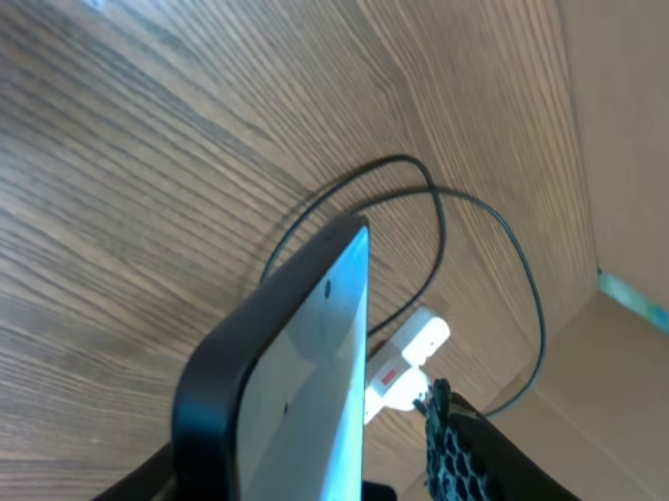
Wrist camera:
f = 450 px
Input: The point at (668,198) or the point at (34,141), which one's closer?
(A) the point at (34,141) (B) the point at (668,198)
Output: A
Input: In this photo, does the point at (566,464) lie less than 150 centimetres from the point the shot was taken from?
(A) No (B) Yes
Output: B
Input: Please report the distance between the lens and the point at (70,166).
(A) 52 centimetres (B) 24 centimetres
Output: B
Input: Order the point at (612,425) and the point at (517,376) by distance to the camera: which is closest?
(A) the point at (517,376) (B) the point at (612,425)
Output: B
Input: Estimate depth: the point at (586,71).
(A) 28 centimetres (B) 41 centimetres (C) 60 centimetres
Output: B
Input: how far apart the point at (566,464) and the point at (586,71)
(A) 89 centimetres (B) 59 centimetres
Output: B
